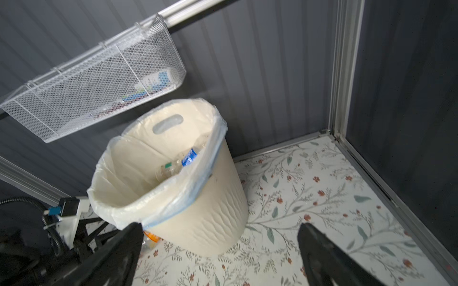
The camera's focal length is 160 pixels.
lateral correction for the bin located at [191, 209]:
left
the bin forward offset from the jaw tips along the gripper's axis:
12.0 centimeters
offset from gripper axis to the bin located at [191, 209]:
left: 4.4 centimeters / down: 11.9 centimeters
